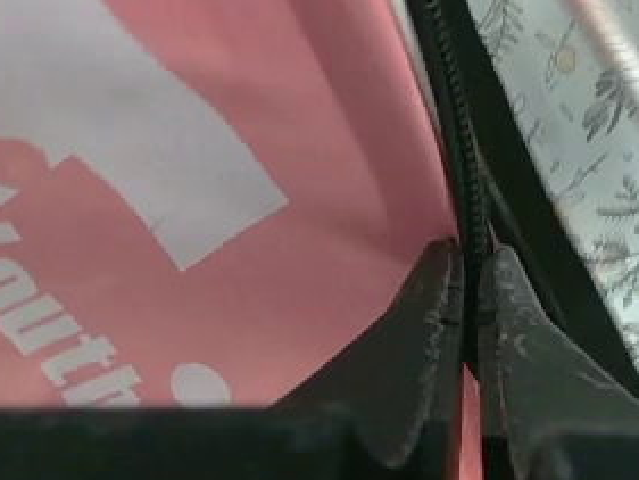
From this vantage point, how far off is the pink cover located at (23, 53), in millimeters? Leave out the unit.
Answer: 186
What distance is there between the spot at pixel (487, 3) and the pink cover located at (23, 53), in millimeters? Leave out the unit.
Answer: 149
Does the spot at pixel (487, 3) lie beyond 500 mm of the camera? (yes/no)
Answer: no
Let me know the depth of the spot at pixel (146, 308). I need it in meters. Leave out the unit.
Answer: 0.202
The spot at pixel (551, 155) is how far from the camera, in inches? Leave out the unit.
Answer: 11.8
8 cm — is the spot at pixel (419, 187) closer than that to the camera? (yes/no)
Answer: no
